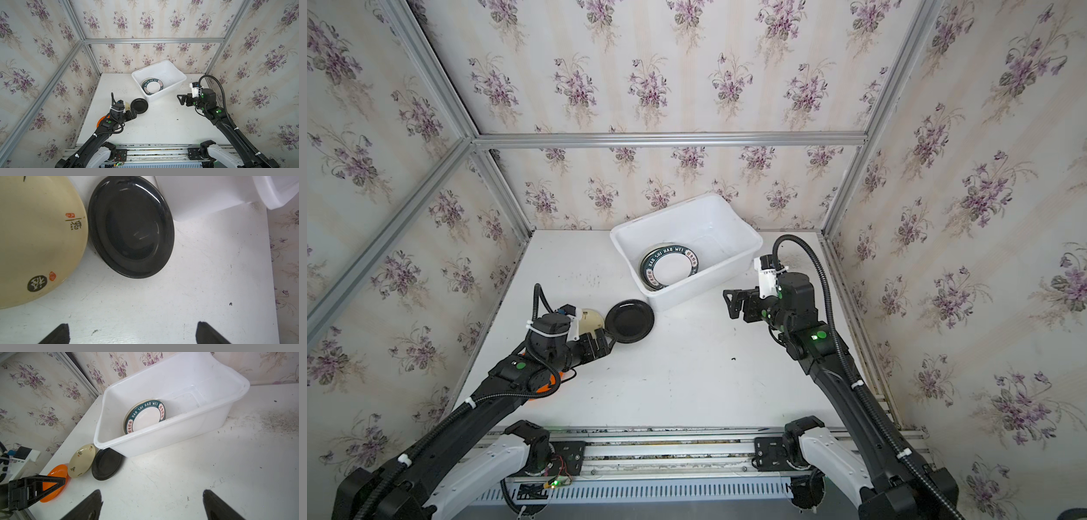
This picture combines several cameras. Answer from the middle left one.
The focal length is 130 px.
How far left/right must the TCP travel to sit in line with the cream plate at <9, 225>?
I'd say 5.0 in left.

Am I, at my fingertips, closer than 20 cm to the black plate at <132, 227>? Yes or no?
Yes.

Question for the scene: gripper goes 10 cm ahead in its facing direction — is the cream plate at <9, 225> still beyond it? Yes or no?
No.

